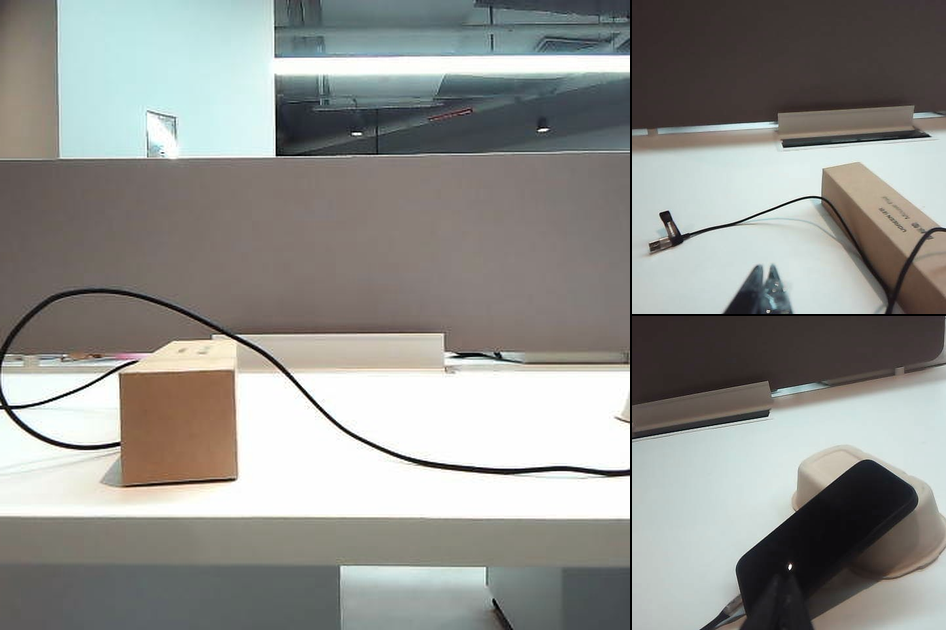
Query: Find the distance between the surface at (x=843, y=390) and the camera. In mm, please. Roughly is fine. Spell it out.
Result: Seven hundred twenty-three millimetres
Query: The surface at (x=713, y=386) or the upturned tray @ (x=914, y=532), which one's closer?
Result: The upturned tray @ (x=914, y=532)
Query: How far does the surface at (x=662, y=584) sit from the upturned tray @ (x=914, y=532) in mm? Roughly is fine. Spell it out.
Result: Two hundred fifty millimetres
